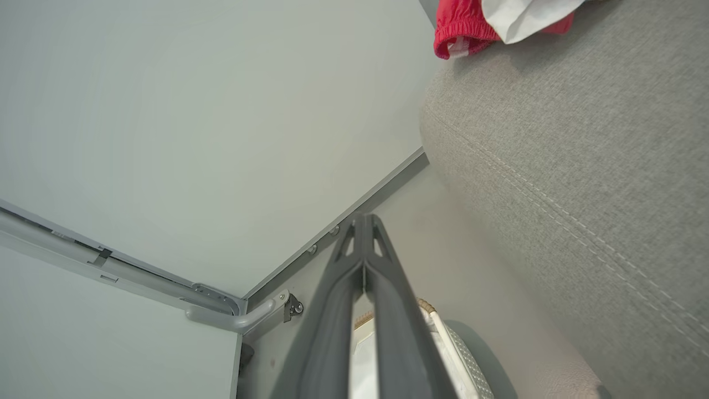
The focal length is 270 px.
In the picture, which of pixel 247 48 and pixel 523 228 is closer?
pixel 523 228

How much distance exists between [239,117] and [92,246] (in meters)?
0.536

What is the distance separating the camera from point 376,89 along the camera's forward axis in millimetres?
621

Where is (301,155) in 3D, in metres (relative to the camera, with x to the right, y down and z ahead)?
(-0.130, -0.106, 0.676)

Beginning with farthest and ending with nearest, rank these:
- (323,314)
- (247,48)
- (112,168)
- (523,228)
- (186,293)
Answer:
(186,293)
(112,168)
(247,48)
(523,228)
(323,314)

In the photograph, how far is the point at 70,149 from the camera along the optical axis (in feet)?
1.796

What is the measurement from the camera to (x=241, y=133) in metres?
0.616

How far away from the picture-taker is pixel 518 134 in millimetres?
217

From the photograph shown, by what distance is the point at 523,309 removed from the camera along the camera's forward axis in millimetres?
433

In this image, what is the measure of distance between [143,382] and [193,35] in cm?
71.4

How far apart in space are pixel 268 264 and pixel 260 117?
0.470 m

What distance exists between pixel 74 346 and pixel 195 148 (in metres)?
0.463

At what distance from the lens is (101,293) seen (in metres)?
0.594

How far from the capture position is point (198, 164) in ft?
2.083

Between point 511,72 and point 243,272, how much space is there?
86.4 cm

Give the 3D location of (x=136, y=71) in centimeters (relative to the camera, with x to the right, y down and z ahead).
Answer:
(-41.6, -24.2, 50.2)

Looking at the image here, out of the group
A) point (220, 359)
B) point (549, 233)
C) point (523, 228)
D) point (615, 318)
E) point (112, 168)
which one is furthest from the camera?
point (220, 359)

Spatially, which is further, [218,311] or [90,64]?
[218,311]

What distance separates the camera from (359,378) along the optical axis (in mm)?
477

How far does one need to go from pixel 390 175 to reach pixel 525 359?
50.0 centimetres

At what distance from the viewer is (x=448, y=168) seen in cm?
32.0

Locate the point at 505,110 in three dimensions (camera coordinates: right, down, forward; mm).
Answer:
(133, -77, 235)
